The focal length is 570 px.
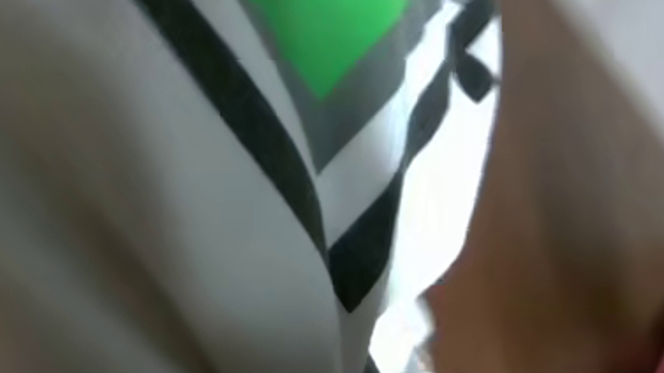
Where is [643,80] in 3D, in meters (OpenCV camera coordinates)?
(0.318, -0.111, 0.609)

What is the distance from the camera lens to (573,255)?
18.62 inches

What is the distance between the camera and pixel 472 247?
0.361 metres

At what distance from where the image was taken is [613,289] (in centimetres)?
52.9

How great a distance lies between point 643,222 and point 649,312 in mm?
91

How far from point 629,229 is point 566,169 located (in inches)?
5.64

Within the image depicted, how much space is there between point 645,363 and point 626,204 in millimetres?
147

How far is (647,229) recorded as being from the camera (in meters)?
0.623

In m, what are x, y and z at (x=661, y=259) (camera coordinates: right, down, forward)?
(0.347, 0.076, 0.642)

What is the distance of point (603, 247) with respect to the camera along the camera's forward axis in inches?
20.62

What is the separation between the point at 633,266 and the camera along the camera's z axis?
1.880ft

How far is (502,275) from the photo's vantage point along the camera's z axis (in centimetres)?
38.4

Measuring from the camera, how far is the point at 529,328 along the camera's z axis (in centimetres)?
40.0

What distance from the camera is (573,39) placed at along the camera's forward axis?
0.546 meters

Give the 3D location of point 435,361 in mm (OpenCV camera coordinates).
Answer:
(54, 93, 318)
